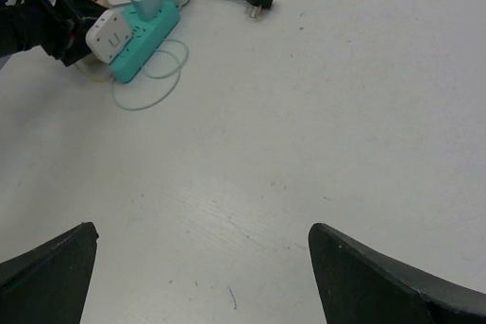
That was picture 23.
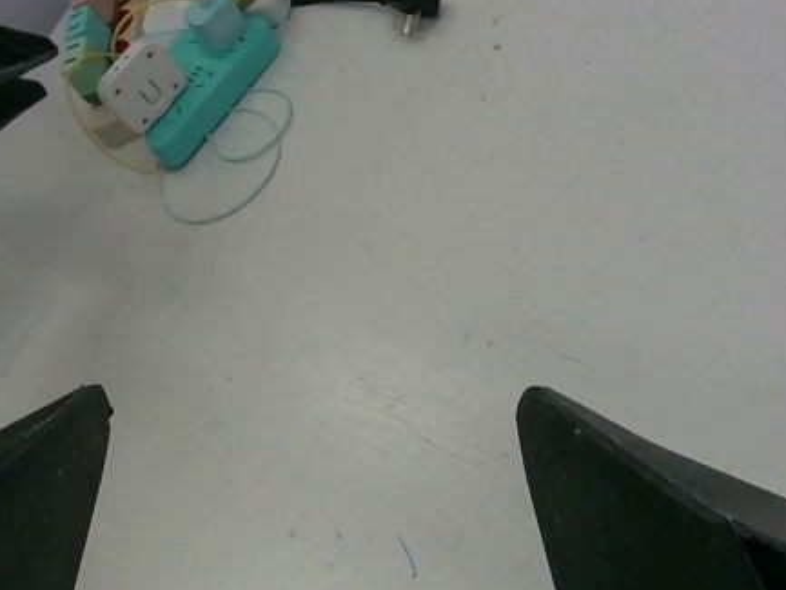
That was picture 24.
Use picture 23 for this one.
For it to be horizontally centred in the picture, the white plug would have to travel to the right.
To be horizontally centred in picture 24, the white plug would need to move right.
